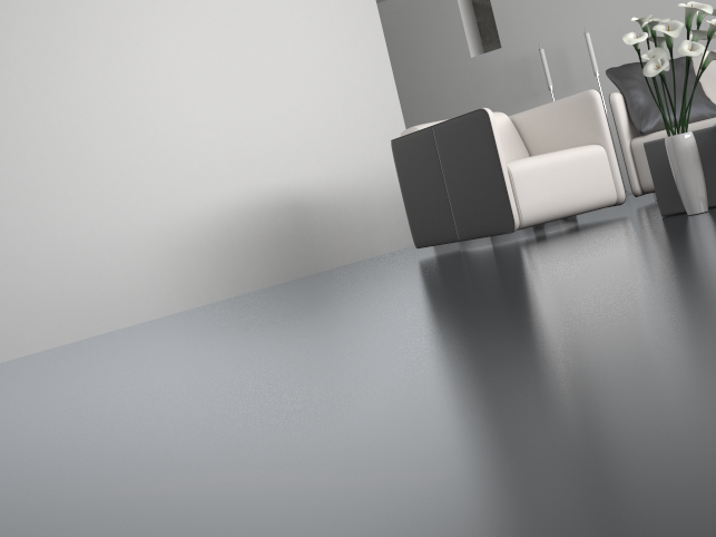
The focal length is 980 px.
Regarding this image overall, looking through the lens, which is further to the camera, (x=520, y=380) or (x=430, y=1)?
(x=430, y=1)

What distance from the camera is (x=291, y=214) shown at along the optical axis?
6.29 m

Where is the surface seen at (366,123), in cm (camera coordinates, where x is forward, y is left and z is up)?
(717, -7, 107)

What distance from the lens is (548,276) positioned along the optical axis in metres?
2.66

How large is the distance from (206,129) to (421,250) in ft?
5.16

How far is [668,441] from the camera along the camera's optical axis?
905 mm

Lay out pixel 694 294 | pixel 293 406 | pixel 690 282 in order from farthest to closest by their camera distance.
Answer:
1. pixel 690 282
2. pixel 694 294
3. pixel 293 406

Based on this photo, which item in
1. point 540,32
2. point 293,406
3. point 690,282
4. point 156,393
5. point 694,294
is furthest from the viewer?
point 540,32

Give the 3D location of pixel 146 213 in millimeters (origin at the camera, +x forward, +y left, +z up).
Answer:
(5283, 1146, 299)

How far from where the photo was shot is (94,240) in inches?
196

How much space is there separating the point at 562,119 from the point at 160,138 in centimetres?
222

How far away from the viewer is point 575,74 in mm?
8209

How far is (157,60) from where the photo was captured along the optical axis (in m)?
5.51

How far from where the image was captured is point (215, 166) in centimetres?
578

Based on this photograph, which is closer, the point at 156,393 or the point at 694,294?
the point at 694,294

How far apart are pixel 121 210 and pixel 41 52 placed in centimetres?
91

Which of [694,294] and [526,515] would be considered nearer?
[526,515]

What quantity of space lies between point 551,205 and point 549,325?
121 inches

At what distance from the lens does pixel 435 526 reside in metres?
0.82

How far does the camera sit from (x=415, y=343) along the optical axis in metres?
1.93

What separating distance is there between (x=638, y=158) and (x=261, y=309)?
2.61 meters

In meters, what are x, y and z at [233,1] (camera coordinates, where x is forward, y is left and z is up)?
(6.14, 0.80, 1.71)

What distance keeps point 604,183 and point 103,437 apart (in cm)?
375
